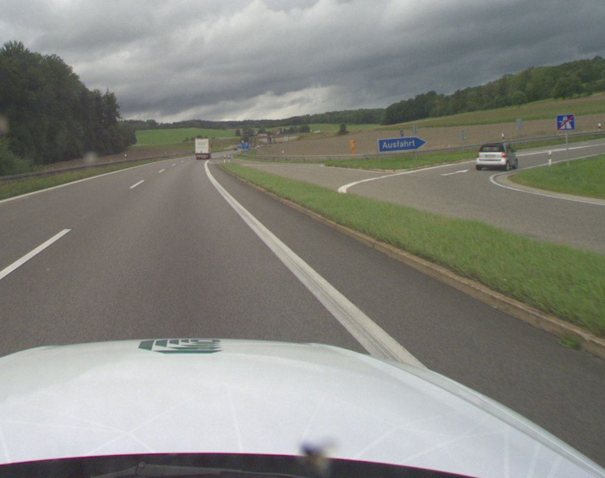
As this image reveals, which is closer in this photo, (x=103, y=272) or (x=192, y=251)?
(x=103, y=272)

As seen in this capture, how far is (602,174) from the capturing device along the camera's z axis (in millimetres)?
22435

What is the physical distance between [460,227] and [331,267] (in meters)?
2.60

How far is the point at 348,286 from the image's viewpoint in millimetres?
6060

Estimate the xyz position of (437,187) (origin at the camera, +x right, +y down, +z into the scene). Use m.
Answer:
(4.77, -2.04, 20.68)

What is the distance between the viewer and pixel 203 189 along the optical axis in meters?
20.3

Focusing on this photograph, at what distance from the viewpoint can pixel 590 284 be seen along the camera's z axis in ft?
16.9

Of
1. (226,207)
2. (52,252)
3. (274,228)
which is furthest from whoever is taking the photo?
(226,207)

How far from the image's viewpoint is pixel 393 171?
3160 cm

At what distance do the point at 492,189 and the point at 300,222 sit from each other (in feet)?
35.0

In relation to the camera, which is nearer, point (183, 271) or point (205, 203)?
point (183, 271)

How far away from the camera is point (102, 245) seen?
790 centimetres

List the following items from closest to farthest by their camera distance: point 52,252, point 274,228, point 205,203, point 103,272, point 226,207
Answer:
point 103,272 < point 52,252 < point 274,228 < point 226,207 < point 205,203

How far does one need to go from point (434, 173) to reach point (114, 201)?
64.5 feet

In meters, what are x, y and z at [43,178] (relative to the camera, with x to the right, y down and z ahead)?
(-12.20, -2.59, 21.41)

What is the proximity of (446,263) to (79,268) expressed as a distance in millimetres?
4527

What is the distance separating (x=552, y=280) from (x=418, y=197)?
10751mm

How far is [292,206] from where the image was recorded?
14.0 meters

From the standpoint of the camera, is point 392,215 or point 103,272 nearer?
point 103,272

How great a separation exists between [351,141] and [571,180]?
105ft

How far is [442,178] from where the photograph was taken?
84.8 feet

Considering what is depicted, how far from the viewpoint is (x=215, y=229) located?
10017 millimetres

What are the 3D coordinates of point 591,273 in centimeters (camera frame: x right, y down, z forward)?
(247, 24, 544)
